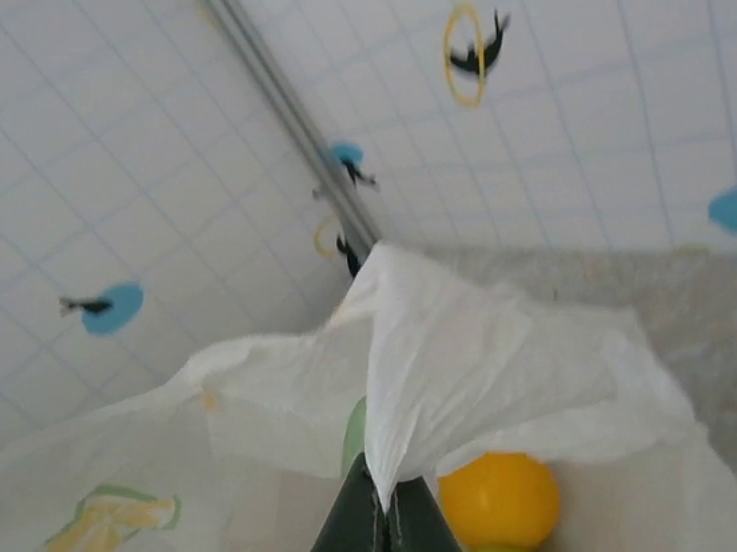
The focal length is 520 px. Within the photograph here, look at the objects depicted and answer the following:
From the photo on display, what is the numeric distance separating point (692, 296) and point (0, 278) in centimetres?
72.9

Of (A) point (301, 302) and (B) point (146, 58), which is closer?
(B) point (146, 58)

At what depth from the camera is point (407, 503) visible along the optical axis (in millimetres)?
71

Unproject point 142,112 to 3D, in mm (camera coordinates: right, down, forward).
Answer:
(-296, -214, 688)

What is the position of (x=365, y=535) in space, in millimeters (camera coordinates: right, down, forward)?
(0, 32, 63)

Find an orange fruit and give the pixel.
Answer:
[500,498]

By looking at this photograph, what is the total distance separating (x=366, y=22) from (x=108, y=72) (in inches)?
13.07

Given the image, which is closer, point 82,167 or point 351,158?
point 82,167

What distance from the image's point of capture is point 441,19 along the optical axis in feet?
1.762

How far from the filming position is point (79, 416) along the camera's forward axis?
65.9cm

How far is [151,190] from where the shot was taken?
2.301ft

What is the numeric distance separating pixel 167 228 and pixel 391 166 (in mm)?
324

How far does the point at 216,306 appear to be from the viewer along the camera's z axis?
0.763m

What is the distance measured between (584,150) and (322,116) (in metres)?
0.398

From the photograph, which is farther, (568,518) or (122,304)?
(122,304)

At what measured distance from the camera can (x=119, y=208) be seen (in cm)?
67.8

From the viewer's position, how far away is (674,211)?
50.7cm

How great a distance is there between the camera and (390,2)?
0.564 metres
